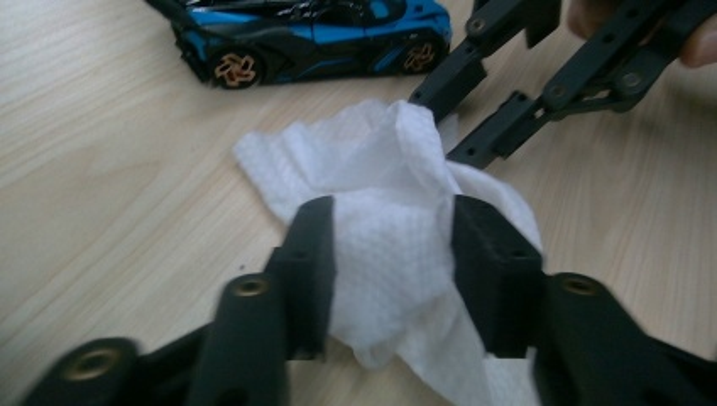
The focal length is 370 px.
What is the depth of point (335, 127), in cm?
16.3
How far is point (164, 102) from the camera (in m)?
0.151
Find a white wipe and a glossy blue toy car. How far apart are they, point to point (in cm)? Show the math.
White wipe: at (300, 173), depth ≈ 13.9 cm
Glossy blue toy car: at (249, 41), depth ≈ 14.7 cm
Gap across the image ≈ 5.8 cm
Depth gap = 14.7 - 13.9 = 0.8 cm
Distance = √(gap across the image² + depth gap²) = √(5.8² + 0.8²) = 5.9 cm
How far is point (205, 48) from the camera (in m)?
0.142
